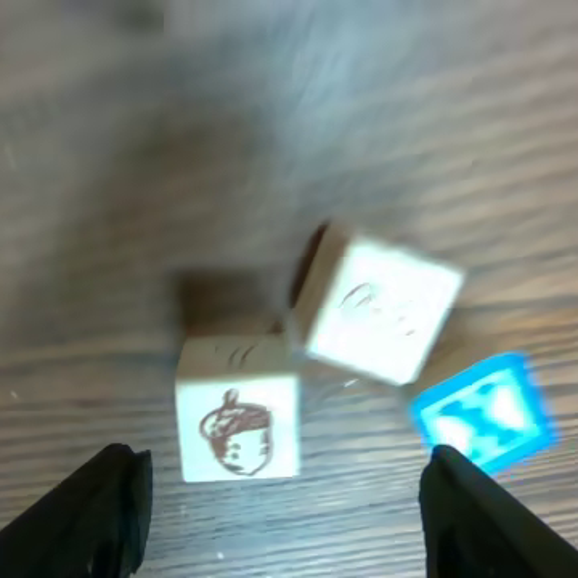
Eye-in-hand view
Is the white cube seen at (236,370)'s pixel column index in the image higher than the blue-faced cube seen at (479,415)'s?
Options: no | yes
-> no
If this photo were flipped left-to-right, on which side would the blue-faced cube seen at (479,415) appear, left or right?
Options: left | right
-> left
